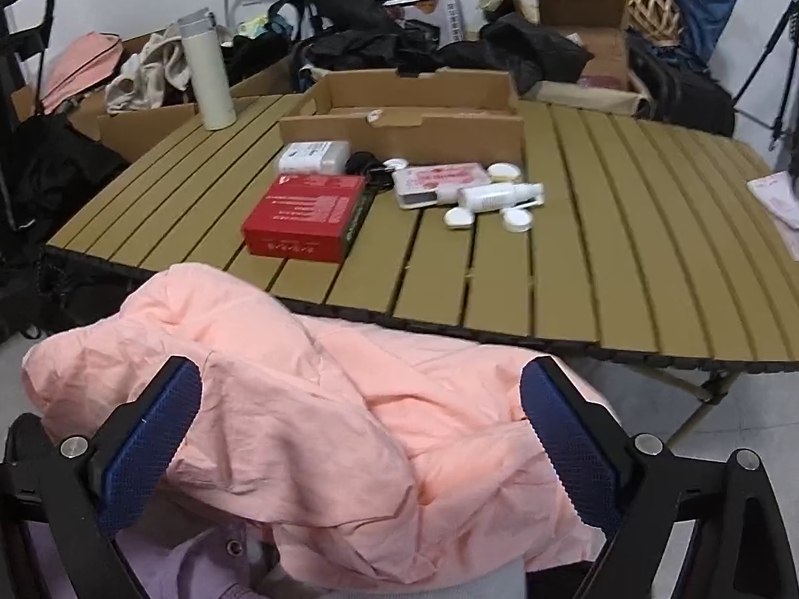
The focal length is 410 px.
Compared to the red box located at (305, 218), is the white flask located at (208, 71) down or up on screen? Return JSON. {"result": "up"}
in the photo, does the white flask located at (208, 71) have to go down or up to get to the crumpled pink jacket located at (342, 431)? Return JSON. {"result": "down"}
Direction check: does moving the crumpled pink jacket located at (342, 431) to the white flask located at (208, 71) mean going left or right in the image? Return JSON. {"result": "left"}
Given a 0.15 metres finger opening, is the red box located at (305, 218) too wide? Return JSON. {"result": false}
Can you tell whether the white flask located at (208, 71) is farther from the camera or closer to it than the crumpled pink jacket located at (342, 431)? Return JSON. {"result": "farther"}
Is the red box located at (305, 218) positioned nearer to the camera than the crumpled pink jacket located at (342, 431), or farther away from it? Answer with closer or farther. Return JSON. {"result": "farther"}
